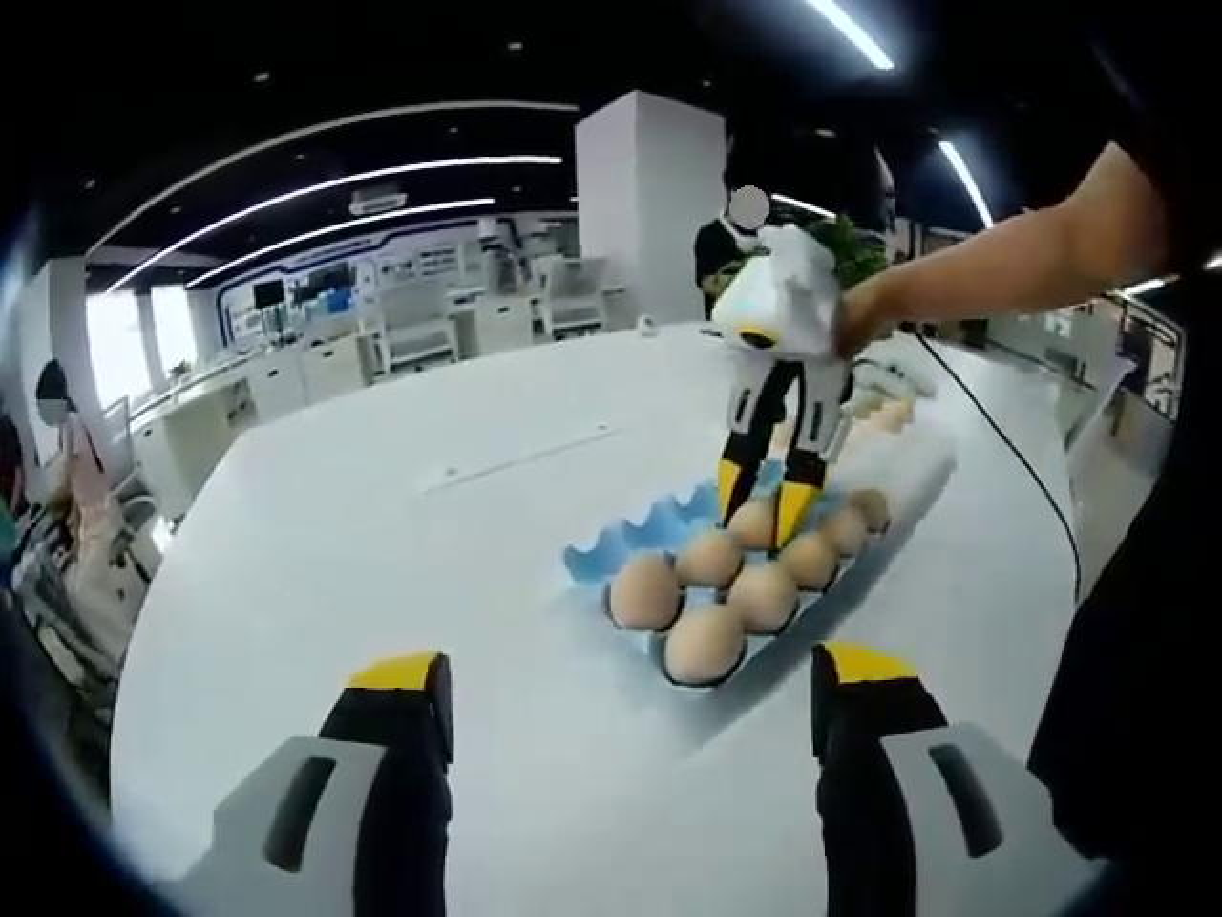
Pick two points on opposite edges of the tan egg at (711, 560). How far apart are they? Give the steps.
True size ≈ 4.1 cm
Edges: (688, 584), (733, 539)
Apparent size = √((733 - 688)² + (584 - 539)²) = 64 px
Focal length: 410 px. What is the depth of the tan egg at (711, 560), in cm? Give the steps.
Distance = focal length × true size / apparent size = 410 × 4.1 / 64 = 26.3 cm
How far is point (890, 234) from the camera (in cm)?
137.6
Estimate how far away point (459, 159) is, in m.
3.894
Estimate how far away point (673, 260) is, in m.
2.920
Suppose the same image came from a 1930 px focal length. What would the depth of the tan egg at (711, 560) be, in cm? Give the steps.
Distance = focal length × true size / apparent size = 1930 × 4.1 / 64 = 123.6 cm
